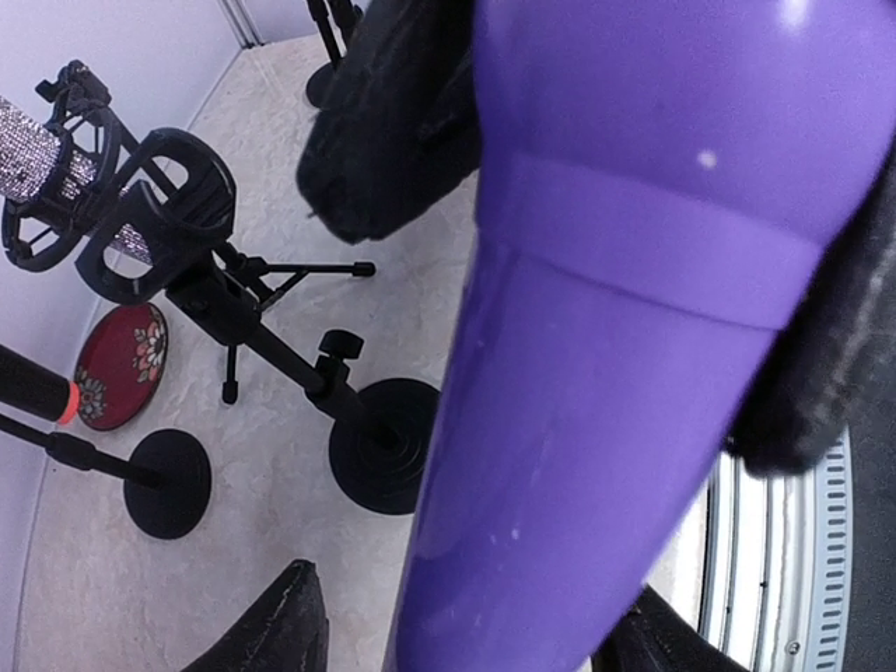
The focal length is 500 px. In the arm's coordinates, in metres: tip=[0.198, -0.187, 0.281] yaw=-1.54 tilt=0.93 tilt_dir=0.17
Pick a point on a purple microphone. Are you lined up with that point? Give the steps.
Purple microphone: pixel (605, 374)
Spot straight below the gripper: (526, 566)
Offset right in the picture ≈ 0.026 m
Offset up in the picture ≈ 0.018 m
Picture right, in the arm's axes = (cos(yaw), sin(yaw)) = (cos(-1.54), sin(-1.54)) = (0.031, -1.000)
Picture up, in the arm's axes = (-sin(yaw), cos(yaw)) = (1.000, 0.031)
Move = offset right × picture right + offset up × picture up = 0.026 × (0.031, -1.000) + 0.018 × (1.000, 0.031) = (0.019, -0.025) m
Target = tip + move = (0.198, -0.187) + (0.019, -0.025) = (0.217, -0.212) m
Length of the move = √(0.019² + (-0.025)²) = 0.031 m
Lined up (within 0.02 m)? 0.031 ≥ 0.02, so no
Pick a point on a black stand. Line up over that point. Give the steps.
Black stand: pixel (165, 475)
Spot straight below the gripper: (526, 566)
Offset right in the picture ≈ -0.326 m
Offset up in the picture ≈ 0.071 m
Picture right, in the arm's axes = (cos(yaw), sin(yaw)) = (cos(-1.54), sin(-1.54)) = (0.031, -1.000)
Picture up, in the arm's axes = (-sin(yaw), cos(yaw)) = (1.000, 0.031)
Move = offset right × picture right + offset up × picture up = -0.326 × (0.031, -1.000) + 0.071 × (1.000, 0.031) = (0.061, 0.328) m
Target = tip + move = (0.198, -0.187) + (0.061, 0.328) = (0.259, 0.141) m
Length of the move = √(0.061² + 0.328²) = 0.334 m
Lined up before the move (within 0.02 m)? 0.334 ≥ 0.02, so no
